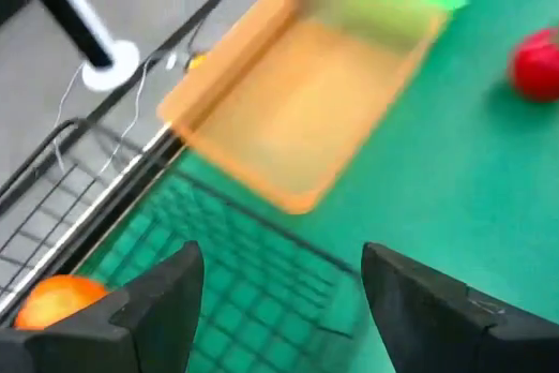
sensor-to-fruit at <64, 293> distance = 29.2 centimeters.
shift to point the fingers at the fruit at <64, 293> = Left 17.0 centimeters and down 12.1 centimeters.
